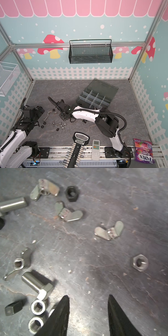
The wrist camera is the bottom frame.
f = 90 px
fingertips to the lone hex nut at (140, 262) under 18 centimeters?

Yes

